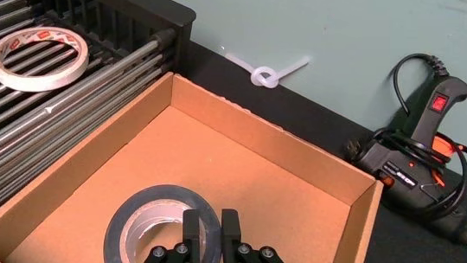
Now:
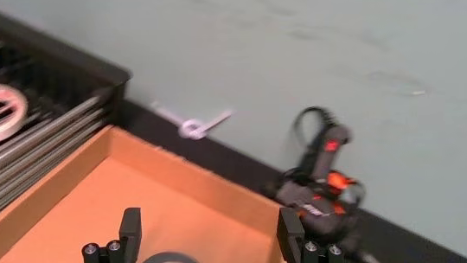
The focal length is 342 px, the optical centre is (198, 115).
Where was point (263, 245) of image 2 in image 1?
[339, 213]
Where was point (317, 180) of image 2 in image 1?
[417, 144]
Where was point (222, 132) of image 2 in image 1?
[299, 81]
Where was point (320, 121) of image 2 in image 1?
[424, 72]
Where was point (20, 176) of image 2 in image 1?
[78, 124]
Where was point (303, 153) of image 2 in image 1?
[399, 110]
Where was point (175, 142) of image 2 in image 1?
[243, 92]
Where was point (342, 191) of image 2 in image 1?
[448, 160]
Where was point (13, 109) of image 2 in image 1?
[76, 53]
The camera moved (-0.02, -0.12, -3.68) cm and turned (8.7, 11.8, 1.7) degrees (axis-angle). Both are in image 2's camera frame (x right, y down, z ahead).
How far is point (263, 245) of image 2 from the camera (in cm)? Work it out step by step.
In image 1: (339, 213)
Lens distortion: small
Without the rotation = (339, 213) rotated by (-8.7, -11.8, -1.7) degrees = (271, 261)
Parallax in y = 261 - 245 = 16 px
Pixels from centre = 261 - 115 = 146 px
Depth = (focal length · move down - pixels from centre · move ahead) / parallax = (342 · (-0.12) - 146 · (-3.68)) / 16 = (-41.04 - (-537.28)) / 16 = 496.24 / 16 = 31.0 cm
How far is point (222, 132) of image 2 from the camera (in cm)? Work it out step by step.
In image 1: (299, 81)
Lens distortion: small
Without the rotation = (299, 81) rotated by (-8.7, -11.8, -1.7) degrees = (225, 132)
Parallax in x = 225 - 222 = 3 px, too small to triangulate
Estimated depth ≈ 42.5 cm
